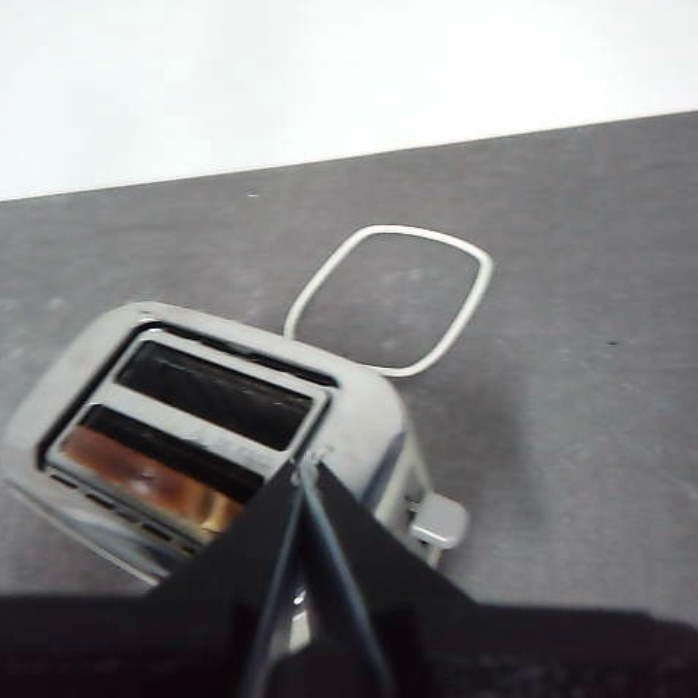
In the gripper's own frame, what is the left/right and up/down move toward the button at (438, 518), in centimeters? right by 6.9 cm, then down by 15.0 cm
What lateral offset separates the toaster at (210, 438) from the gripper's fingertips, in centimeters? left by 5.9 cm
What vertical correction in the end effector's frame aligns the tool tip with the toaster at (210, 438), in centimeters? down by 11.1 cm
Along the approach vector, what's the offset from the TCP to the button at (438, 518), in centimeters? around 19.2 cm
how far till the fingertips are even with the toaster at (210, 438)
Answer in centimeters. around 21.4 cm
